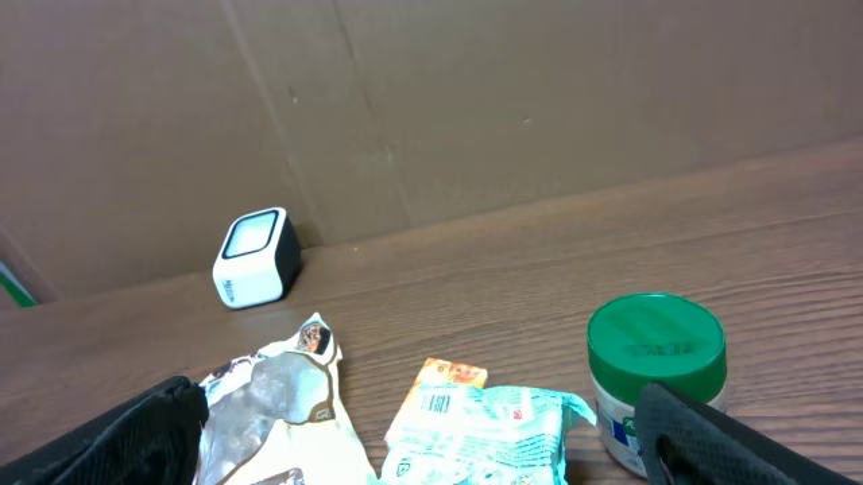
Input: Quick check: width of the rounded white scanner?
Output: Around 0.115 meters
Input: which is nearer, the barcode or the rounded white scanner
Output: The barcode
